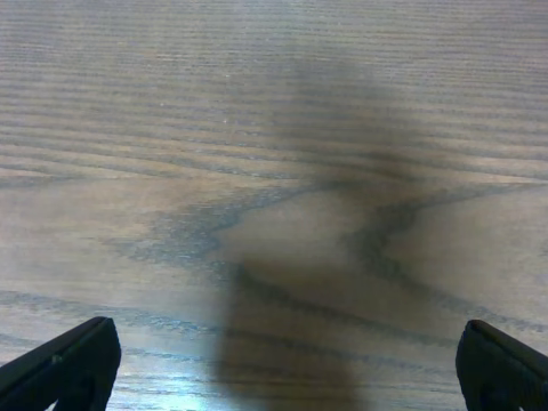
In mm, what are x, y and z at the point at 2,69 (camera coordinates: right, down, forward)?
(-168, -85, 232)

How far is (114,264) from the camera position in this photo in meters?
0.191

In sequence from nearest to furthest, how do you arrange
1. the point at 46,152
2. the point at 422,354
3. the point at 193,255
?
the point at 422,354 < the point at 193,255 < the point at 46,152

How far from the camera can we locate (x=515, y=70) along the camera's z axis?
8.31 inches

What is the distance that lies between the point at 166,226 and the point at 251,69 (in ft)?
0.345

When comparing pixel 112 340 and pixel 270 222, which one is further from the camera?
pixel 270 222

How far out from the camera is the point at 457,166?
0.196 meters

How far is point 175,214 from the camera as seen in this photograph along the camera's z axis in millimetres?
197

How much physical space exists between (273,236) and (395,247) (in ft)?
0.203

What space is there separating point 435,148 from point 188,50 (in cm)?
15.7

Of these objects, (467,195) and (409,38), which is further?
(409,38)

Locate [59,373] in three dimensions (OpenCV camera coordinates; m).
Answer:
(-0.043, 0.034, 0.074)

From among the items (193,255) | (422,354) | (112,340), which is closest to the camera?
(112,340)

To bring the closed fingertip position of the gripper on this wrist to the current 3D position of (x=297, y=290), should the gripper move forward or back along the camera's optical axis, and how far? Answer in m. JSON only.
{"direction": "forward", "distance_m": 0.086}

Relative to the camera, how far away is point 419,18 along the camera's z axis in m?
0.225

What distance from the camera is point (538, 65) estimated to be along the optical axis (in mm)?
211

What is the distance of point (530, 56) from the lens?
213mm

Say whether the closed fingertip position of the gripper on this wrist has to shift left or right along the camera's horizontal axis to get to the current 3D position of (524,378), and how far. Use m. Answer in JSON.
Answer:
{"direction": "right", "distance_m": 0.046}

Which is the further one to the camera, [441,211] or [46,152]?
[46,152]

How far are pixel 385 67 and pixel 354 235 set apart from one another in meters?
0.104

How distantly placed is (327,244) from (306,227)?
14 millimetres

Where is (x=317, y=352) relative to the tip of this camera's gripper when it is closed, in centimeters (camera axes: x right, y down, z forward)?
(1.9, 3.5, 7.8)

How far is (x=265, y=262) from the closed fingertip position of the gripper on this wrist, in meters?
0.092

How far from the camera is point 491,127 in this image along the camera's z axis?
0.660ft

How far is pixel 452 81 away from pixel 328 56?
74 millimetres

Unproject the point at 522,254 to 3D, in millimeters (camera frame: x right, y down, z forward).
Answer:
(124, 24, 180)

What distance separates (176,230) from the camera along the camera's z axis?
7.66 inches
